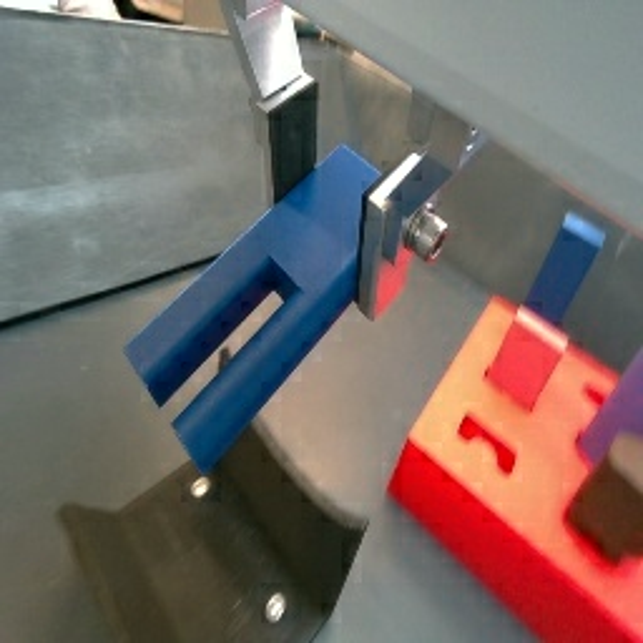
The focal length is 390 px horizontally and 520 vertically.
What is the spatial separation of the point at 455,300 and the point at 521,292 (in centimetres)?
8.9

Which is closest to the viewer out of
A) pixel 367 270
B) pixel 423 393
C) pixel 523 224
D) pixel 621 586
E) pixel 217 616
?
pixel 367 270

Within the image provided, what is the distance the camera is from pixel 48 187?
0.346 metres

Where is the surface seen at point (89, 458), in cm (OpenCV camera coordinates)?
(-15.3, 7.0, 26.5)

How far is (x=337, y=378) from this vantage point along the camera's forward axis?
1.228ft

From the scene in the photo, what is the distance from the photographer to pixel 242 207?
477mm

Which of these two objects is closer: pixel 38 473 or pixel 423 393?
pixel 38 473

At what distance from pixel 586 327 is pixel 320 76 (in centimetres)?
45.9

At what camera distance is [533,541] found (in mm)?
243

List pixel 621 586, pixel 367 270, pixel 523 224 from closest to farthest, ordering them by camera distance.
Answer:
pixel 367 270, pixel 621 586, pixel 523 224

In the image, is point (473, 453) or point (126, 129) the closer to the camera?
point (473, 453)

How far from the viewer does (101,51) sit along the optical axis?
395 millimetres

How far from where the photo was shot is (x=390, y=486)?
0.988ft

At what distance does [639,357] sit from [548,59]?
294 mm

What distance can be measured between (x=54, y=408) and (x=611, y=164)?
0.330 metres

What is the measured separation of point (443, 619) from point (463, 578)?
3.1 centimetres

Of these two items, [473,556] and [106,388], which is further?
[106,388]

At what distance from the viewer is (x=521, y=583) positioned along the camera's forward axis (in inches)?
10.01

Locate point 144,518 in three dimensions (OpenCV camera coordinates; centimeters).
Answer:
(-10.5, 9.2, 24.1)

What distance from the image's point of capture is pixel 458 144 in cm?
10.0

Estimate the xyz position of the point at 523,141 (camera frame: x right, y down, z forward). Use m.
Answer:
(0.036, -0.023, 0.067)

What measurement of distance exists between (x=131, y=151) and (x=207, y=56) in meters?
0.149

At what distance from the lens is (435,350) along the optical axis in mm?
440
